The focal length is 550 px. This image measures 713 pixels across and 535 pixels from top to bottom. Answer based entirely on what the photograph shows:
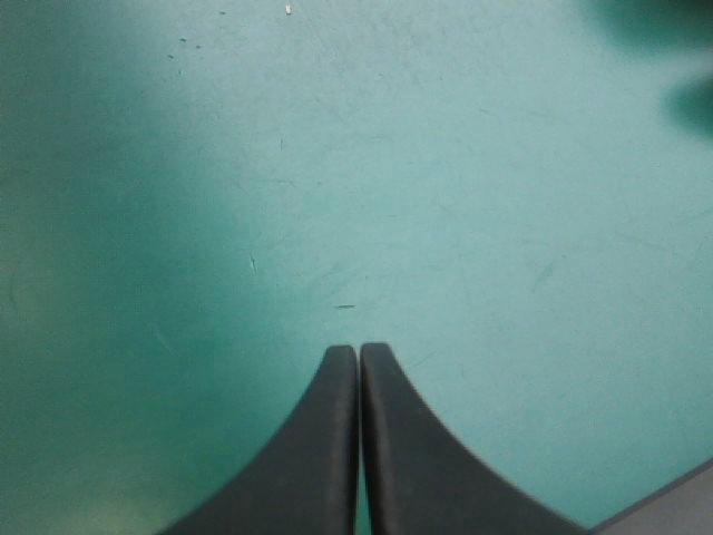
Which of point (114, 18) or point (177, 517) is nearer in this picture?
point (177, 517)

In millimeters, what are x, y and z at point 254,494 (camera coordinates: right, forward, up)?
(-12, 67, -31)

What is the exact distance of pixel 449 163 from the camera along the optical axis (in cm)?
28.9

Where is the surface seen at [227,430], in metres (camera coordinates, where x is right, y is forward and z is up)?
(-0.054, 0.241, -0.083)

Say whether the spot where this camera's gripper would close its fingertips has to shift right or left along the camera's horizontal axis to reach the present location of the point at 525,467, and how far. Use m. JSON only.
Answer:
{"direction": "right", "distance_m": 0.072}

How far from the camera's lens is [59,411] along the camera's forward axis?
0.803 feet

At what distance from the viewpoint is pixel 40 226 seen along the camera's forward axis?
27.7 cm

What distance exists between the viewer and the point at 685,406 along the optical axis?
0.246 meters

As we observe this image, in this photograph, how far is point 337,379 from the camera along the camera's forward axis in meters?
0.099

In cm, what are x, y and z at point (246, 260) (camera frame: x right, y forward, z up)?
(-5.2, 27.0, -1.0)

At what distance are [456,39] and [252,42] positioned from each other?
0.117 metres

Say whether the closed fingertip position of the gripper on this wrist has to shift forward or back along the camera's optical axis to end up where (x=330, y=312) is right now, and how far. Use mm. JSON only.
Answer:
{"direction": "forward", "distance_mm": 140}

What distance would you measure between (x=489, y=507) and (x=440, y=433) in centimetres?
2.0

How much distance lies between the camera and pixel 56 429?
24.2 centimetres

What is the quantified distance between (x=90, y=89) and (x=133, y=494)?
0.689 feet

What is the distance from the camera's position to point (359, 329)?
10.14 inches

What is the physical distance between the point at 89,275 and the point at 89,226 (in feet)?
0.086

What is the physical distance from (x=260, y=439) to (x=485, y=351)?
0.354 ft

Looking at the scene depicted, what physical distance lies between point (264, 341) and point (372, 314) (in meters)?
0.052

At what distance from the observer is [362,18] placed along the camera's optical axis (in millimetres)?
325

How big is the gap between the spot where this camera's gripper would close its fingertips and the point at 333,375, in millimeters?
21

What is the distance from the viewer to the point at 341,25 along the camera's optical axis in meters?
0.323

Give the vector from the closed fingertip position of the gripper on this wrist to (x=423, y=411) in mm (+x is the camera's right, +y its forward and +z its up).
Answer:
(10, -32, 4)
